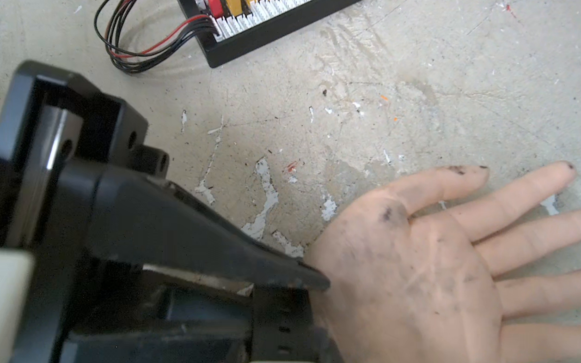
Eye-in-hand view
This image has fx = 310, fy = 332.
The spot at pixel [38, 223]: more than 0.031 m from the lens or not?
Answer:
Yes.
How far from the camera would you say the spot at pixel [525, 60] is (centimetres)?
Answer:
About 23.6 cm from the camera.
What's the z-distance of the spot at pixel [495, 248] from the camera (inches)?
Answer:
Its depth is about 6.4 in.
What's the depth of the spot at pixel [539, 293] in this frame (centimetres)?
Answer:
Its depth is about 15.2 cm.
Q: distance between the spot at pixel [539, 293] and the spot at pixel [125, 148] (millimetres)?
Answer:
roughly 193 mm
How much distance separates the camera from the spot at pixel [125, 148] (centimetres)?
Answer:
Depth: 11.4 cm.
